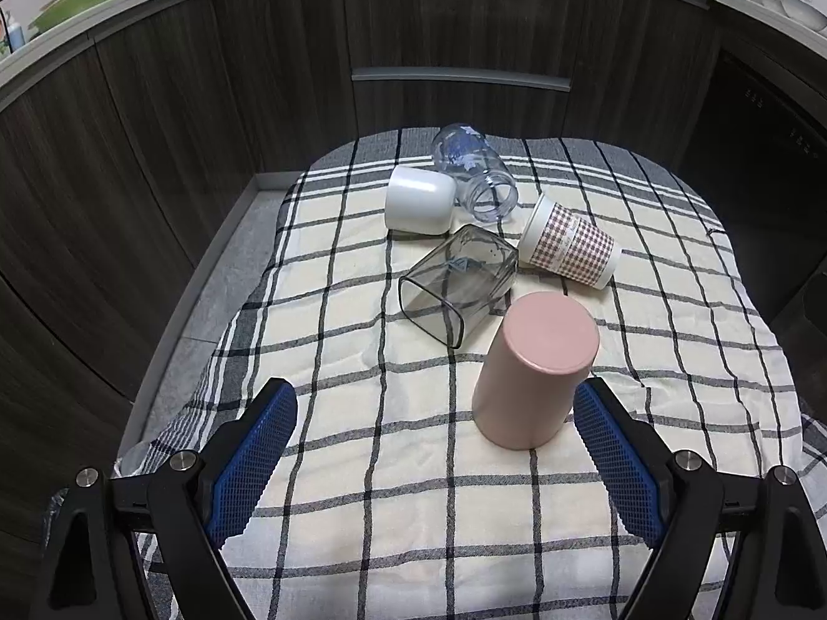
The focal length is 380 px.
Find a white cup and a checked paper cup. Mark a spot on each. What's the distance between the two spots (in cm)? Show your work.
White cup: pixel (420, 196), depth ~ 37.1 cm
Checked paper cup: pixel (558, 241), depth ~ 33.8 cm
Gap across the image ~ 13.6 cm
Depth gap = 37.1 - 33.8 = 3.3 cm
Straight-line distance = sqrt(gap across the image**2 + depth gap**2) = sqrt(13.6**2 + 3.3**2) = 14.0 cm
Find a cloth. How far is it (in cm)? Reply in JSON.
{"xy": [396, 537], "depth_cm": 21.8}
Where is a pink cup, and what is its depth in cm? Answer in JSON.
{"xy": [545, 346], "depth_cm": 20.2}
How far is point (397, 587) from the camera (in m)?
0.192
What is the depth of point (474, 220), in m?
0.432
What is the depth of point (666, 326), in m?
0.335
